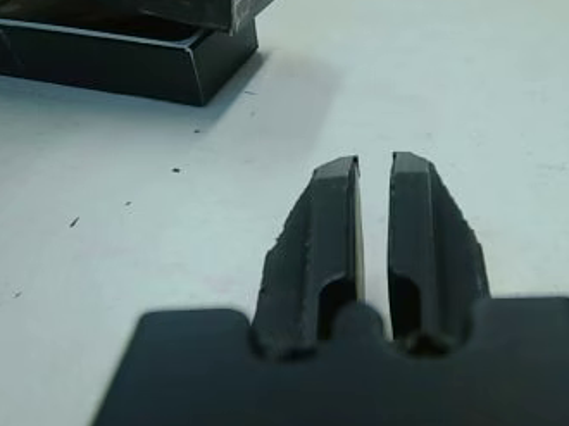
- Estimate depth: the spot at x=66, y=130. (Unit: centimeters)
= 18.9
- Estimate depth: the box @ x=99, y=49. (Unit: centimeters)
= 19.3
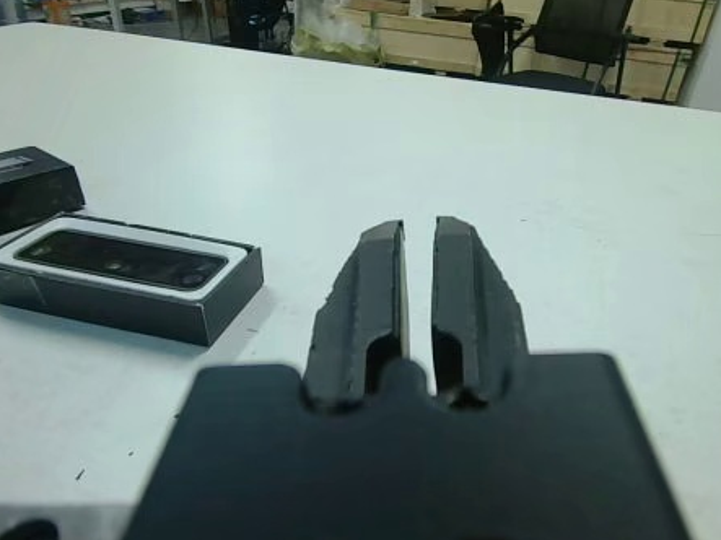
- Estimate depth: the spot at x=388, y=347. (Unit: centimeters)
= 7.9
- Estimate depth: the spot at x=515, y=49. (Unit: centimeters)
= 230.0
